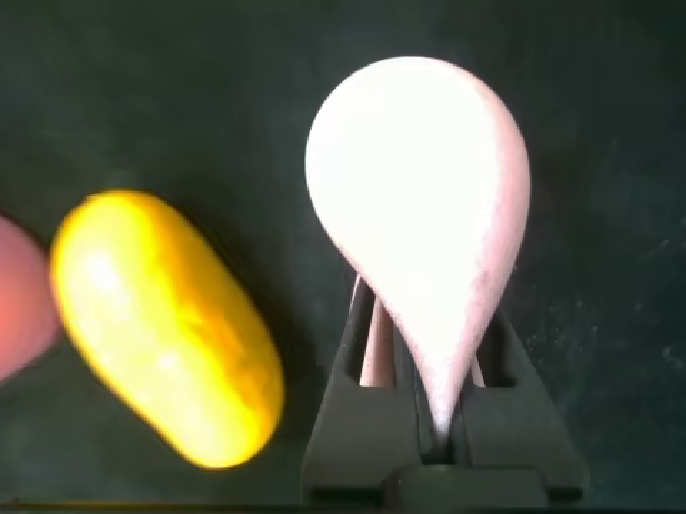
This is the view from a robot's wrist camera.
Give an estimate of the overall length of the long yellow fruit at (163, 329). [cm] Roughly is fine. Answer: 11cm
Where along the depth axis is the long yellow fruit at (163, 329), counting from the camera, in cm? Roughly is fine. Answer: 16cm
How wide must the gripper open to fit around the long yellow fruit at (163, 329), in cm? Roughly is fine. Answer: 6cm
